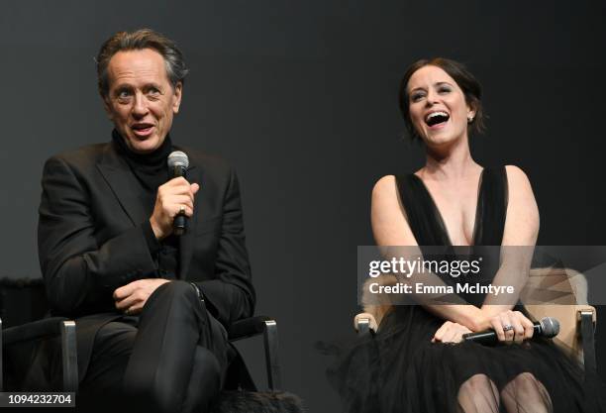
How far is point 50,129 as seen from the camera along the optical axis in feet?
27.4

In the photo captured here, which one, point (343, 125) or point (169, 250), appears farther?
point (343, 125)

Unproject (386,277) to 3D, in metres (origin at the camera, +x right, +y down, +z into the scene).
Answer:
(0.24, 0.21, 7.01)

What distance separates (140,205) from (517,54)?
268cm

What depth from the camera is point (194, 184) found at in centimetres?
633

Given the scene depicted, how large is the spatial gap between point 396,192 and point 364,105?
196cm

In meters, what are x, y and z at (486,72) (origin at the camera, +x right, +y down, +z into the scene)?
(0.68, -0.49, 8.95)

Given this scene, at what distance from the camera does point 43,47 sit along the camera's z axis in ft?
27.3

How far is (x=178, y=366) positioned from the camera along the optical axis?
5.48 meters

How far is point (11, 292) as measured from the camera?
704 cm

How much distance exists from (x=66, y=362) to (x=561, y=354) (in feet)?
4.42

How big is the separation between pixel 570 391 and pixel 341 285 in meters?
2.85

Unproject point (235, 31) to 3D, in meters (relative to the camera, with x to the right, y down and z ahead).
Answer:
(-0.24, -0.63, 8.71)

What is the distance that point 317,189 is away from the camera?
8922 mm

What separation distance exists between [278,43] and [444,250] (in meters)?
2.14

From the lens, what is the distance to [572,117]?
911 cm

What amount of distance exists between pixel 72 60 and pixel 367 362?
7.81ft

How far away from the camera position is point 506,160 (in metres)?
9.04

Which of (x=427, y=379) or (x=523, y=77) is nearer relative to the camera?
(x=427, y=379)

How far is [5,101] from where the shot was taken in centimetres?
825

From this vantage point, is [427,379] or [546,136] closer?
[427,379]
